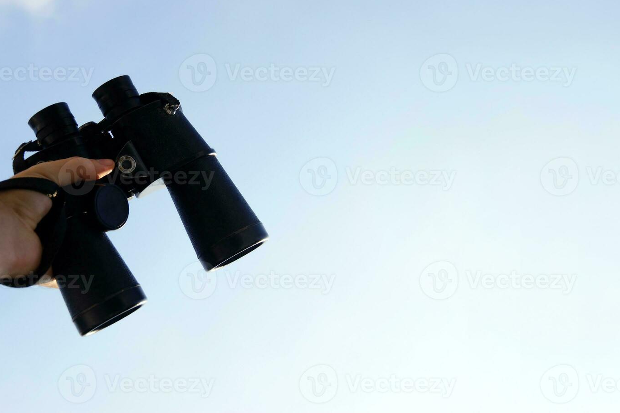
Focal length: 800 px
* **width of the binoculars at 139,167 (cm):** 19.0
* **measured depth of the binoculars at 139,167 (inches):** 25.8
